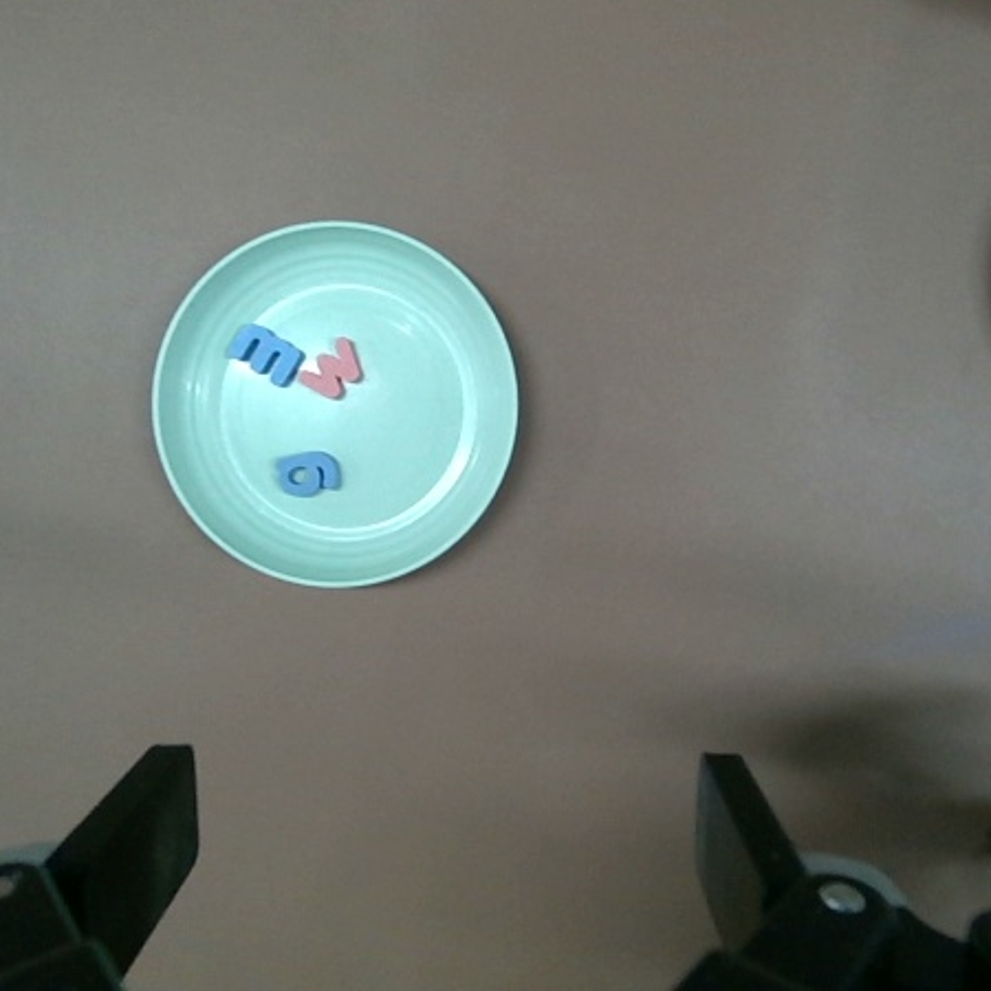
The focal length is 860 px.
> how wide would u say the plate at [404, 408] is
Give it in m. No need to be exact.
Looks like 0.20 m.
